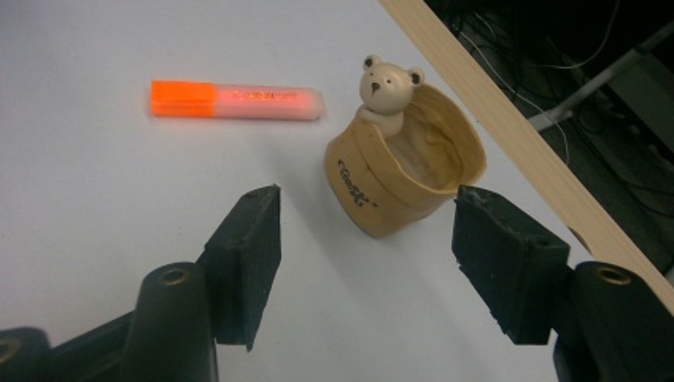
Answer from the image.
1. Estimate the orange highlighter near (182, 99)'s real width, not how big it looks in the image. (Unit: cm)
2.3 cm
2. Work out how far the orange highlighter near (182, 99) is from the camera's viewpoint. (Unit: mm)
229 mm
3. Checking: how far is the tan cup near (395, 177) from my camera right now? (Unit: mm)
182 mm
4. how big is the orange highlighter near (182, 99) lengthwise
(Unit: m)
0.117 m
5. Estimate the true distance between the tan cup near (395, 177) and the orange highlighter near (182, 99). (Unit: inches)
5.9 in
